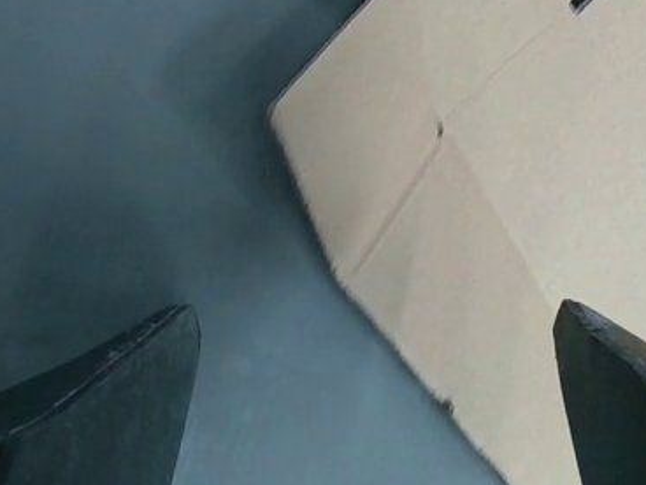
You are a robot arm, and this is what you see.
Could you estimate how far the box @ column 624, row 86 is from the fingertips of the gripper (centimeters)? 14.3
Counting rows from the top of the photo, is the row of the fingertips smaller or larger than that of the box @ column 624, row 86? larger
